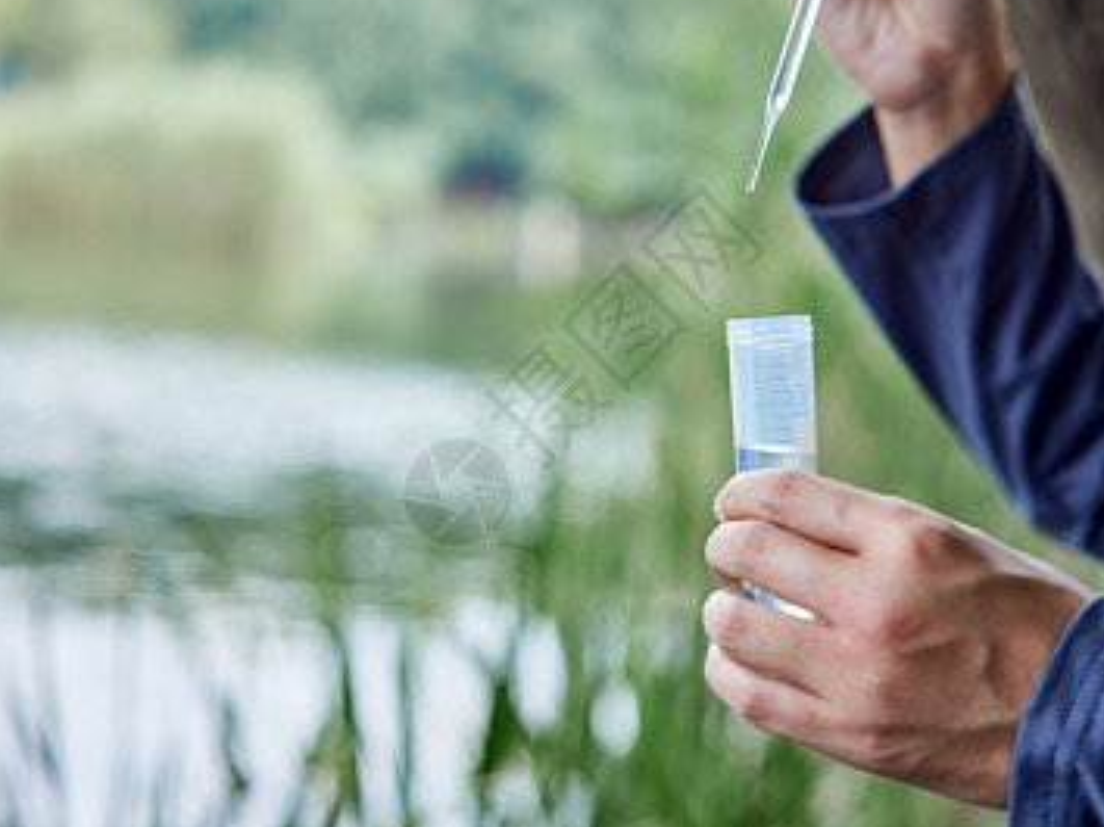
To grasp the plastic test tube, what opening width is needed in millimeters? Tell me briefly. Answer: Looks like 27 millimeters.
